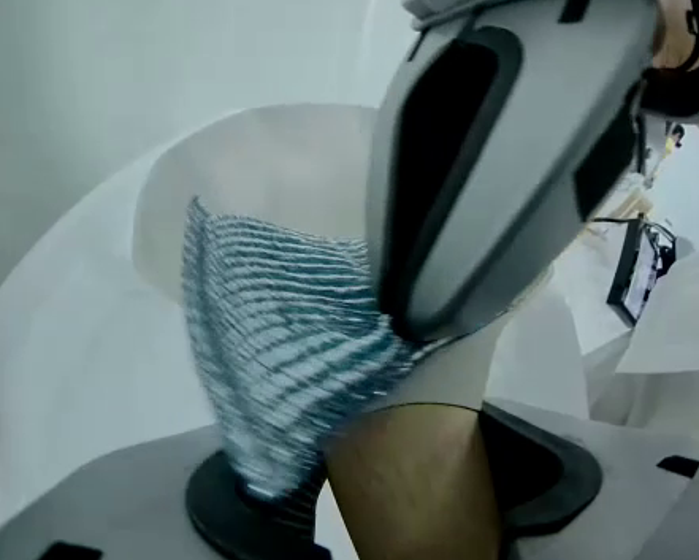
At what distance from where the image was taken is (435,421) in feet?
0.214

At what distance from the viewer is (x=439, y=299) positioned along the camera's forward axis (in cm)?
6.3

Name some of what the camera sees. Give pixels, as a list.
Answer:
- scrubber [282, 340]
- pan [276, 159]

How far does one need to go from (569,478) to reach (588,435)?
0.053 ft

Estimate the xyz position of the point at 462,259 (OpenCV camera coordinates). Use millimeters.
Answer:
(27, -5, 54)

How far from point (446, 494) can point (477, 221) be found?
0.249 ft

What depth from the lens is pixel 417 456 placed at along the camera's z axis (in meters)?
0.059

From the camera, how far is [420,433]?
0.063 metres

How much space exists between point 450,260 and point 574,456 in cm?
5.7

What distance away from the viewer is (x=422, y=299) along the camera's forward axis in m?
0.067

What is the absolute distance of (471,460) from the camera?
0.056 meters

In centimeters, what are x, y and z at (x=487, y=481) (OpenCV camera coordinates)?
(4.0, 6.3, 5.2)

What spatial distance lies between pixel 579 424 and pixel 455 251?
59 mm

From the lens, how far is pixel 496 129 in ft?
0.137

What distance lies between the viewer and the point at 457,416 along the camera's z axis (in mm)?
65
